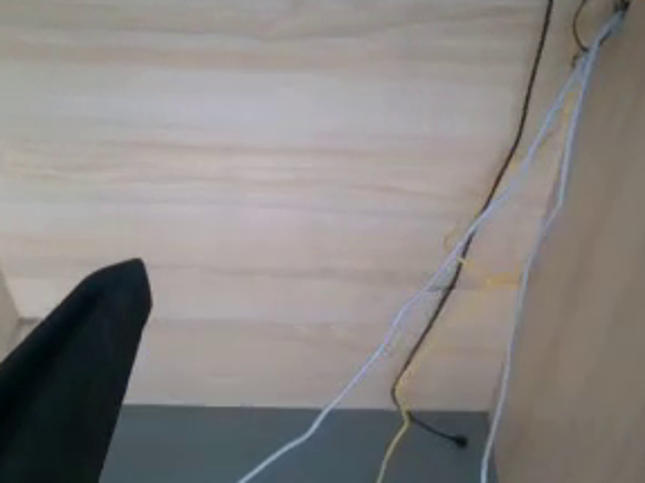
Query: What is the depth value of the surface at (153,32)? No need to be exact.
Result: The distance between the camera and the surface at (153,32) comes out to 839 mm.
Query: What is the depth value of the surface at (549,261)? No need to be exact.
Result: The distance between the camera and the surface at (549,261) comes out to 922 mm.
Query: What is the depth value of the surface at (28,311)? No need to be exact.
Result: The distance between the camera and the surface at (28,311) comes out to 1120 mm.
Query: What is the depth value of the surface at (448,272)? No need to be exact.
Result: The distance between the camera and the surface at (448,272) comes out to 1018 mm.
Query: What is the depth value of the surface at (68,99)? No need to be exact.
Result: The distance between the camera and the surface at (68,99) comes out to 893 mm.
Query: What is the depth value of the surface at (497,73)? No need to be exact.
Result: The distance between the camera and the surface at (497,73) comes out to 833 mm.
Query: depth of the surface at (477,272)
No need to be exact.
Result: The distance between the camera and the surface at (477,272) comes out to 1017 mm.
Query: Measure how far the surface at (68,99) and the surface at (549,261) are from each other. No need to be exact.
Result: The estimated distance from the surface at (549,261) to the surface at (68,99) is 593 mm.
